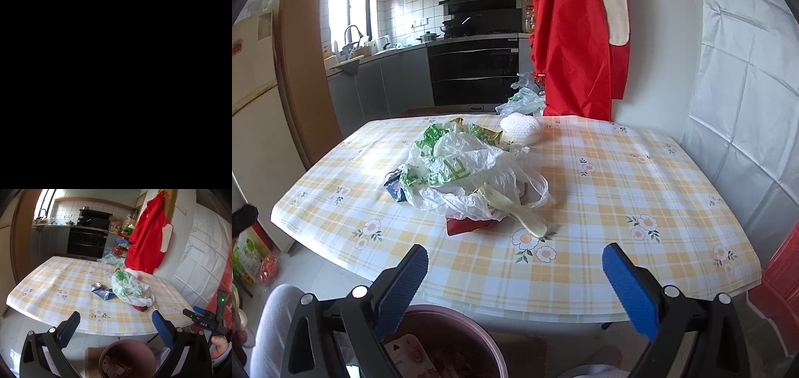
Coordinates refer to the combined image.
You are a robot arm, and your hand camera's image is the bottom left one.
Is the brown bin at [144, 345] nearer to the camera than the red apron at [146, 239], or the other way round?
brown bin
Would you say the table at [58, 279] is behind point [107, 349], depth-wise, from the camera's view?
Yes
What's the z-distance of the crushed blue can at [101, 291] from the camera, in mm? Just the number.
416
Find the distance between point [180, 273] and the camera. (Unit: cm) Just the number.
81.9
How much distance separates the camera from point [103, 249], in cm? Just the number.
198.7
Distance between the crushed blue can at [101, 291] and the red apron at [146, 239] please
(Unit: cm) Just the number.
58.3
